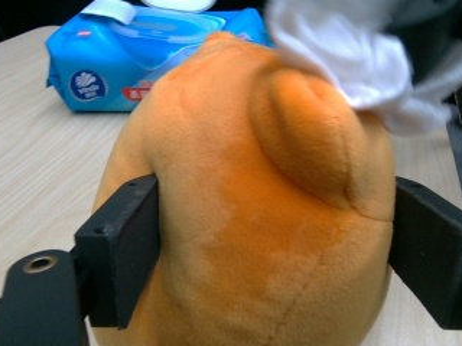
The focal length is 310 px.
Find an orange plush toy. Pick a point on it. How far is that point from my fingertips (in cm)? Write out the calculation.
Where the fingertips would meet: pixel (254, 159), depth ≈ 10.8 cm
Orange plush toy: pixel (267, 159), depth ≈ 7.3 cm
Forward = object depth - fingertip depth = 7.3 - 10.8 = -3.5 cm
Right of the fingertips ≈ 0.2 cm
Down from the fingertips ≈ 0.1 cm
Total distance = √(forward² + right² + down²) = √((-3.5)² + 0.2² + 0.1²) = 3.5 cm
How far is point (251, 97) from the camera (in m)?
0.089
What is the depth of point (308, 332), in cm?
7.3
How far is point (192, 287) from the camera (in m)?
0.077
